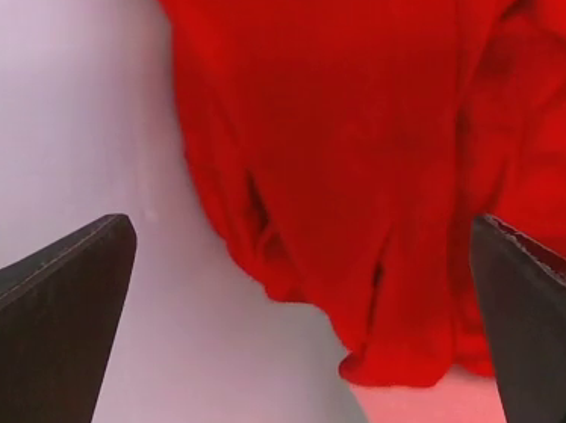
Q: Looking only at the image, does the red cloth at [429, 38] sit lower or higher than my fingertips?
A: higher
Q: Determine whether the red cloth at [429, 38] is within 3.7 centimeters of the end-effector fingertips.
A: no
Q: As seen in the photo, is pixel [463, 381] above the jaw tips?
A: no
